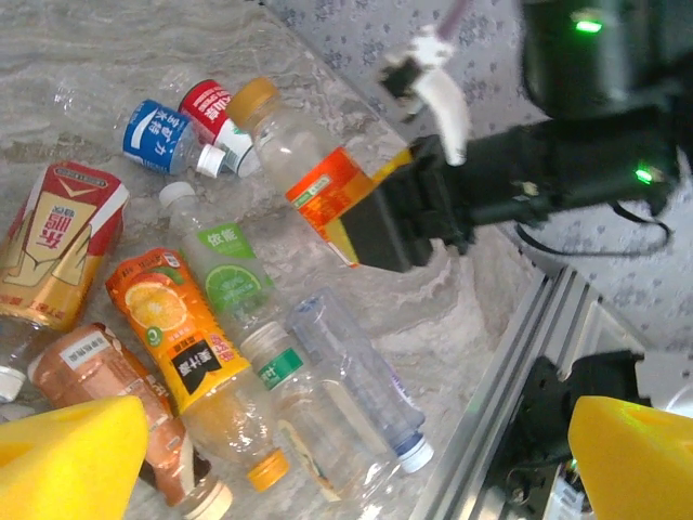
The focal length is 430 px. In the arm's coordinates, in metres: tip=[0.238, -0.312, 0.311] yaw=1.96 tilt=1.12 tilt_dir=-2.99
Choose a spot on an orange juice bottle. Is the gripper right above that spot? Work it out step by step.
Orange juice bottle: pixel (188, 347)
Where the gripper would land: (188, 518)
Error right in the image ≈ -0.029 m
Error up in the image ≈ 0.106 m
Image right, in the arm's axes = (cos(yaw), sin(yaw)) = (cos(1.96), sin(1.96)) = (-0.379, 0.925)
Image up, in the arm's axes = (-sin(yaw), cos(yaw)) = (-0.925, -0.379)
Move = error right * image right + error up * image up = -0.029 * (-0.379, 0.925) + 0.106 * (-0.925, -0.379) = (-0.087, -0.067) m
New position = tip + move = (0.238, -0.312) + (-0.087, -0.067) = (0.151, -0.379) m
Length of the move = sqrt((-0.087)^2 + (-0.067)^2) = 0.110 m
Lined up (within 0.02 m)? 0.110 >= 0.02, so no
